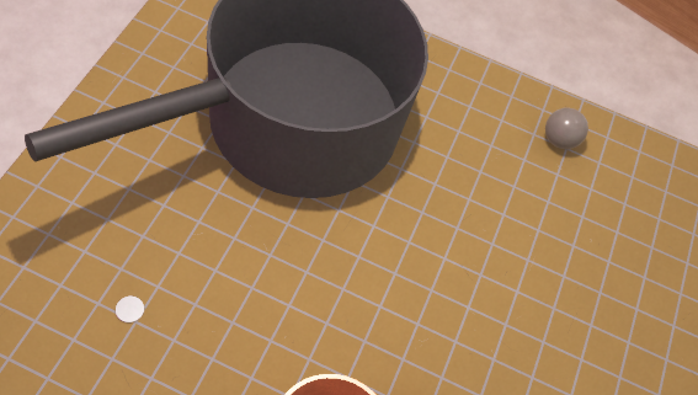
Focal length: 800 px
1. how far away is the surface at [100, 390] from the surface at [531, 41]
(1) 3043 mm (2) 1733 mm (3) 987 mm
2
2. Who's closer to the camera, the coin located at [129, 309] or the ball located at [566, 128]?
(1) the coin (2) the ball
1
3. Depth estimate for the surface at [95, 277], please.
(1) 451 mm (2) 694 mm
2
4. Work out how far the surface at [94, 314] is from the camera's viewpoint.
(1) 1347 mm (2) 341 mm (3) 677 mm (4) 171 mm
3
5. How much more depth does the surface at [278, 87] have than the surface at [100, 390]?
(1) 90 mm (2) 352 mm (3) 178 mm
3
